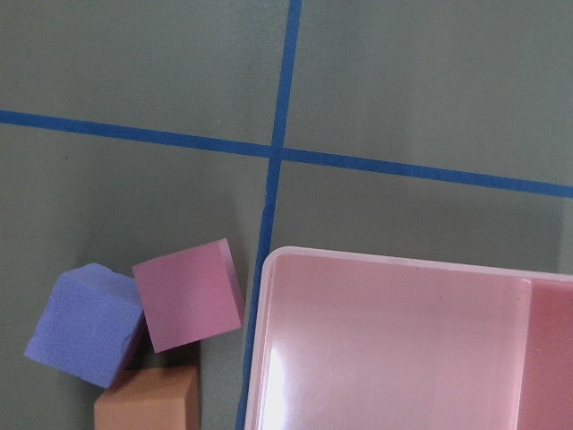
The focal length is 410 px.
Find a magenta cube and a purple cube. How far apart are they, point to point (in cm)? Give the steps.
Magenta cube: at (190, 293), depth ≈ 27.8 cm
Purple cube: at (88, 329), depth ≈ 27.5 cm
Offset across the image ≈ 7.1 cm
Depth offset = 27.8 - 27.5 = 0.3 cm
Total distance = √(offset across the image² + depth offset²) = √(7.1² + 0.3²) = 7.1 cm
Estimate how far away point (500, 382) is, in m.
0.350
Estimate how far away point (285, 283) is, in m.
0.338
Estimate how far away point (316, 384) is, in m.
0.340
